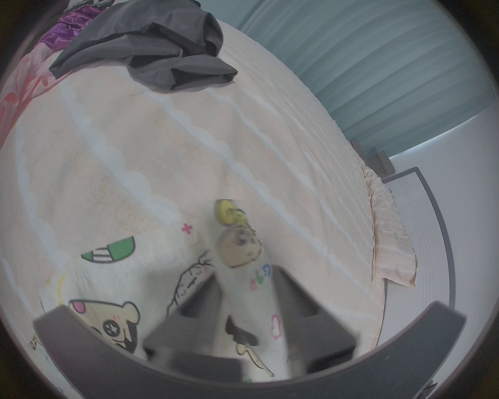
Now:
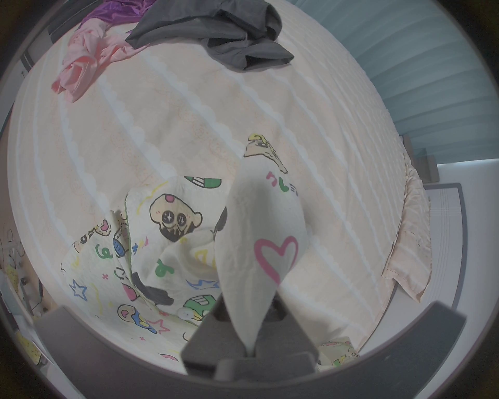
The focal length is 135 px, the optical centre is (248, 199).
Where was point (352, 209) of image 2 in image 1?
[331, 237]
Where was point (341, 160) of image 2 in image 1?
[309, 187]
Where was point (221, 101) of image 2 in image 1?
[135, 137]
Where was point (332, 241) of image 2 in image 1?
[321, 286]
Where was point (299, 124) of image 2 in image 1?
[252, 154]
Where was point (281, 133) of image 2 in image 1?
[229, 171]
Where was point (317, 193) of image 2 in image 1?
[292, 239]
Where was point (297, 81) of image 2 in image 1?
[243, 100]
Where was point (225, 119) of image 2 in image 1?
[140, 164]
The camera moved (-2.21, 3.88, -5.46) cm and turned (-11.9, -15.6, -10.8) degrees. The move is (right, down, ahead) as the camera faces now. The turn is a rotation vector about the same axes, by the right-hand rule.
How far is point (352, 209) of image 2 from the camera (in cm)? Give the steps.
Match in image 1: (331, 237)
Lens distortion: too large to triangulate
Depth by eye ≈ 22.9 cm
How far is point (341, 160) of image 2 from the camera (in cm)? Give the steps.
Match in image 1: (309, 187)
Lens distortion: too large to triangulate
Depth by eye ≈ 22.0 cm
